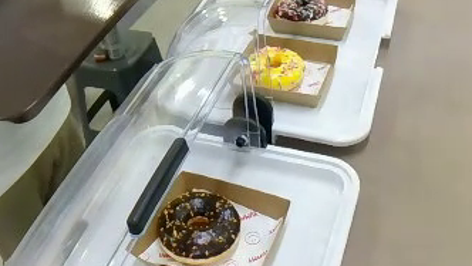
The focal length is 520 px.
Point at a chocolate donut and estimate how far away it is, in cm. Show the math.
Location: (199, 226)
Opposite edges: (158, 227), (239, 227)
Apparent size = 239 − 158 = 81 px
Real size ≈ 8.9 cm
Distance from the camera = focal length × real size ÷ apparent size = 520 × 8.9 ÷ 81 = 57.1 cm
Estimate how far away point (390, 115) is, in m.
0.72
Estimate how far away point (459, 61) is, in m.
0.80
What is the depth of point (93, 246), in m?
0.39
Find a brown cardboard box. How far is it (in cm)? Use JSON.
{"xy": [265, 202], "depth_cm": 59.4}
